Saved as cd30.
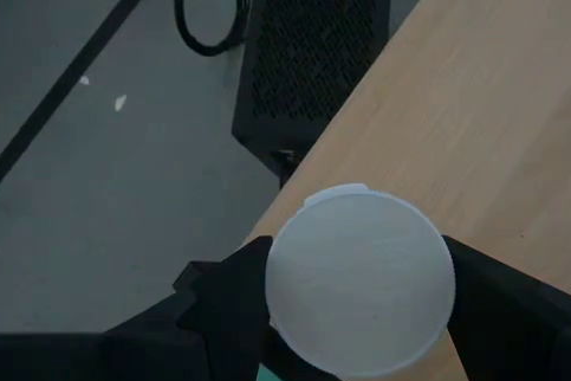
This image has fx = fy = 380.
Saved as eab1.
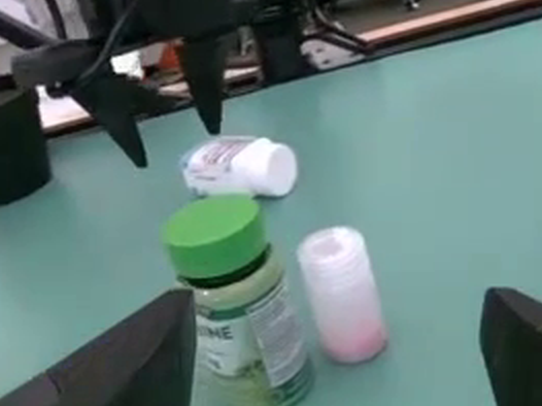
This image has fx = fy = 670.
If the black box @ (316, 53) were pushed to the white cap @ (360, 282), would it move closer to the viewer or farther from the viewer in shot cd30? closer
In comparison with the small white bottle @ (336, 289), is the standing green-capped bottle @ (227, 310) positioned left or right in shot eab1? left
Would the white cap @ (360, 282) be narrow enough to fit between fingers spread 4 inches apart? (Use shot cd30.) yes
